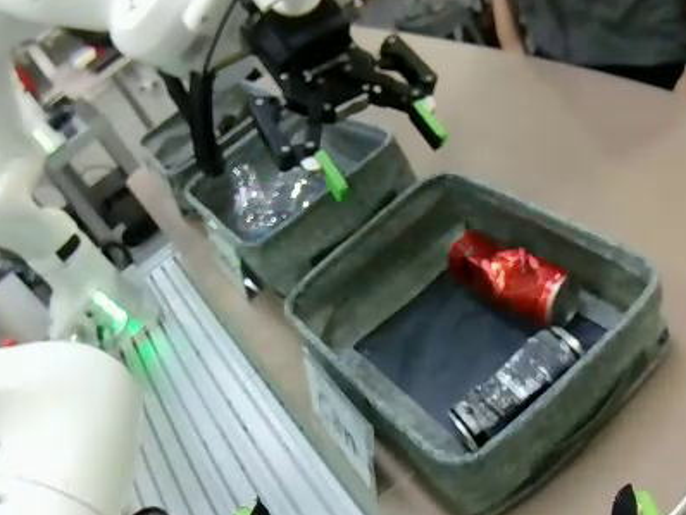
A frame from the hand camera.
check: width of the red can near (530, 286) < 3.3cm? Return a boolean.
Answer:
False
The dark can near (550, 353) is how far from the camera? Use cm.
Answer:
~46.0cm
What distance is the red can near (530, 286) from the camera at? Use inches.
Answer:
~20.4in
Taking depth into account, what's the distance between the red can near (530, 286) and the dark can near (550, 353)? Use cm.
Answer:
~8.0cm
